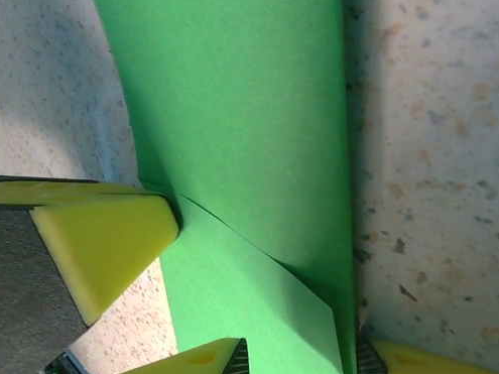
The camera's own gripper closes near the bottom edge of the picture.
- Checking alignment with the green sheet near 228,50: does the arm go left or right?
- left
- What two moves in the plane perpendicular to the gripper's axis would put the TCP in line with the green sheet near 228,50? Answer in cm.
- left 1.7 cm, up 6.5 cm
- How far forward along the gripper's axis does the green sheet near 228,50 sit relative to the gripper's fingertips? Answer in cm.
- 2.6 cm
